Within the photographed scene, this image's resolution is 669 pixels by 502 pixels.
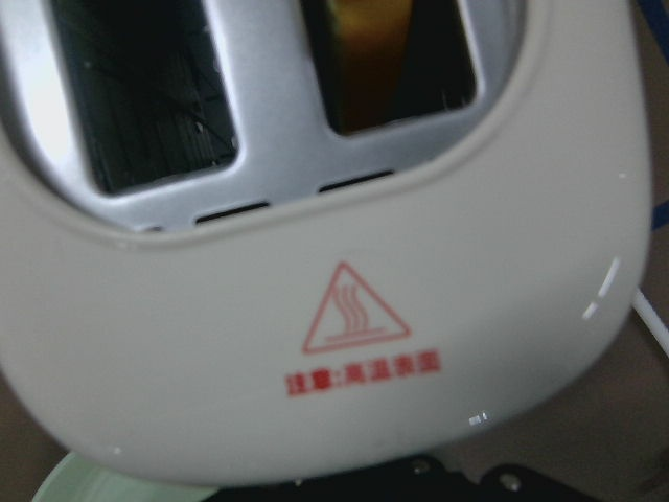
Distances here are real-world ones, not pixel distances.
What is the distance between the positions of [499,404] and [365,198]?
4.2cm

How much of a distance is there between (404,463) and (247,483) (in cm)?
4.2

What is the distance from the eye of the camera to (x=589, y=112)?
7.8 cm

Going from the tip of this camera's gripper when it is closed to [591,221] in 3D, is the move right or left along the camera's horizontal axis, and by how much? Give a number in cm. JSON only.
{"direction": "right", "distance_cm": 3.0}

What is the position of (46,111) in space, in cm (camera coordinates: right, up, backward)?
(-5.1, 2.4, -8.3)

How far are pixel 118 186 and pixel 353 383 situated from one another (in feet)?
0.184

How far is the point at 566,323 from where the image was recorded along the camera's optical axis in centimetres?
8.1

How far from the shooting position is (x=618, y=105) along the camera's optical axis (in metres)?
0.079

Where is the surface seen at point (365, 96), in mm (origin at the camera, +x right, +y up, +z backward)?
(5, 32, -102)

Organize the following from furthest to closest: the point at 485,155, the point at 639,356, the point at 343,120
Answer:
the point at 639,356
the point at 343,120
the point at 485,155

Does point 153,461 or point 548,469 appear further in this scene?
point 548,469

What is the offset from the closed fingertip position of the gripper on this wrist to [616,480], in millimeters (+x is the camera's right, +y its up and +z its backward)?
(127, -56, -80)

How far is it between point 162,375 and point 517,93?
7.5 cm

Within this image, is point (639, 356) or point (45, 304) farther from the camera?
point (639, 356)

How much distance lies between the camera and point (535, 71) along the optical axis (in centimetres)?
7.8

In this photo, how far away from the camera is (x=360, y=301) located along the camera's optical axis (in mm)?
80

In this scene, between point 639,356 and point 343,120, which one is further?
point 639,356

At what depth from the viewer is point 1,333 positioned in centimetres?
8.4

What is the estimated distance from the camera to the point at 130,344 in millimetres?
82

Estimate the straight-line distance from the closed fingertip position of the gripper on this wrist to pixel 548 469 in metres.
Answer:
0.133

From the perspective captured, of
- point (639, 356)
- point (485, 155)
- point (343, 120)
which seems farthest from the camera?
point (639, 356)

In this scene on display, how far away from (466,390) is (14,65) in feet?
0.313

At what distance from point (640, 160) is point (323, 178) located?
0.053 m

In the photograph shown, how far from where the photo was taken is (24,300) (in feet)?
0.269

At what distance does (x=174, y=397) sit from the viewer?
8.2 centimetres

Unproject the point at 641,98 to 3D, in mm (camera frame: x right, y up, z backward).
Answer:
(50, 25, -80)

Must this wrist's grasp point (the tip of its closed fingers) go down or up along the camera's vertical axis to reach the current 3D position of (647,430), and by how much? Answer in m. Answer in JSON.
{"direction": "down", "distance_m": 0.031}
